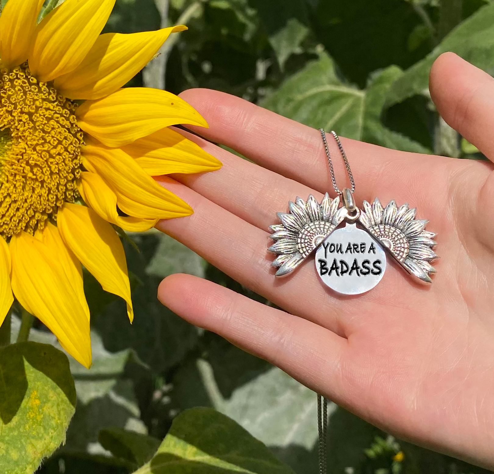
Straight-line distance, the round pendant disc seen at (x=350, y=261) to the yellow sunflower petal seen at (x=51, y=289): 3.7 inches.
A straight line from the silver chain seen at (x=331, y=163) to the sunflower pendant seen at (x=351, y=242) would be 1.1 inches long.
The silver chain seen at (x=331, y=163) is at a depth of 11.1 inches.
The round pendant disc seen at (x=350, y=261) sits 10.6 inches from the camera.
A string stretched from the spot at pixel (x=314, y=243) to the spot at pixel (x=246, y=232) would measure 0.9 inches.
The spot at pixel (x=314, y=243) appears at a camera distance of 10.6 inches.
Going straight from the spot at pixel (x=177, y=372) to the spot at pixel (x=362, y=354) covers 4.9 inches.
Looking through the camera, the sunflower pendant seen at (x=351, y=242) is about 10.8 inches away.
